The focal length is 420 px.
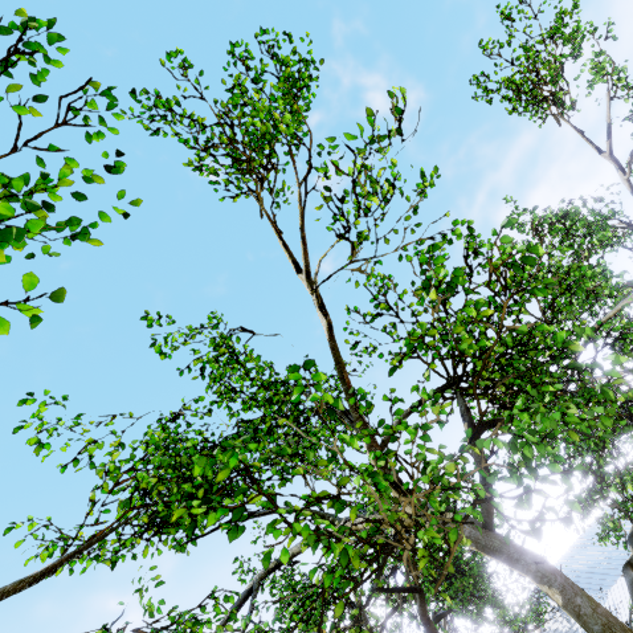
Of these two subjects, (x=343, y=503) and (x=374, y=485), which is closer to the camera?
(x=343, y=503)

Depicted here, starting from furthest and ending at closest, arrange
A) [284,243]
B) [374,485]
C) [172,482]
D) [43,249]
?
[284,243] > [172,482] > [374,485] > [43,249]

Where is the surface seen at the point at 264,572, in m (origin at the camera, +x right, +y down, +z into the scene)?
(-1.07, 5.63, 10.04)

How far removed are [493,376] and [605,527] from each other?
6983 millimetres

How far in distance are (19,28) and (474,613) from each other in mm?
16963

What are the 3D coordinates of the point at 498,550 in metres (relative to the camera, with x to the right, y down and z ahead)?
(2.70, 3.39, 6.24)

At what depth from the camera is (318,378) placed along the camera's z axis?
11.1ft

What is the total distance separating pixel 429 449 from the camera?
454cm

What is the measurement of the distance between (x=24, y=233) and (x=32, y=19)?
2.79m

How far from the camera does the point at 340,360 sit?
8128 millimetres

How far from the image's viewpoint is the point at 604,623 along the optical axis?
5.22 meters

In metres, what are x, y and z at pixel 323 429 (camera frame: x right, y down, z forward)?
(0.19, 1.94, 7.59)

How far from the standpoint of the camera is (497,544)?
6.28 metres

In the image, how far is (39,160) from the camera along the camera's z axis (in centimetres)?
426

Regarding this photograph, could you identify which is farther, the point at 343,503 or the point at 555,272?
the point at 555,272

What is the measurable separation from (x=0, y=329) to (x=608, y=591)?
30.6 meters

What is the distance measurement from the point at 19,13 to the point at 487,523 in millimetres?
8302

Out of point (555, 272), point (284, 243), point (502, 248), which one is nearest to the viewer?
point (502, 248)

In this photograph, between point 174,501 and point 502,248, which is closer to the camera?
point 502,248

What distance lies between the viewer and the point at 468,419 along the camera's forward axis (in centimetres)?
725

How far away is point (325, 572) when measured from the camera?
755cm

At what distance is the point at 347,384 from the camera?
8.05 metres

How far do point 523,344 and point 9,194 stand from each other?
731 cm
